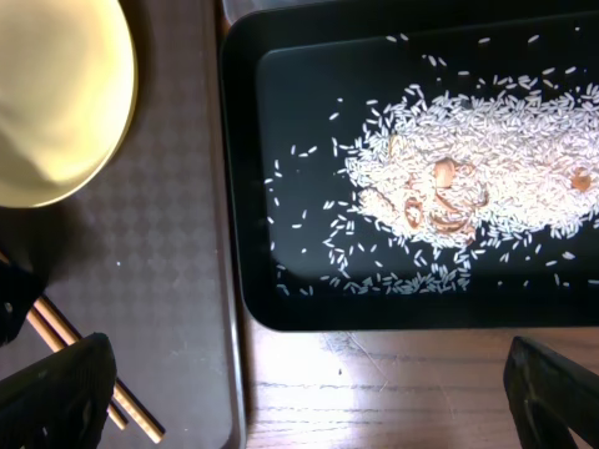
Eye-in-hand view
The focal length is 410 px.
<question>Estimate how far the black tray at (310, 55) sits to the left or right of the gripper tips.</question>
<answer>Right: 0.2 centimeters</answer>
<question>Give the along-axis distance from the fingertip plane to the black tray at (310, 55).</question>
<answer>21.0 centimeters</answer>
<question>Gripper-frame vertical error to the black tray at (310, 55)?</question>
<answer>Up: 6.1 centimeters</answer>
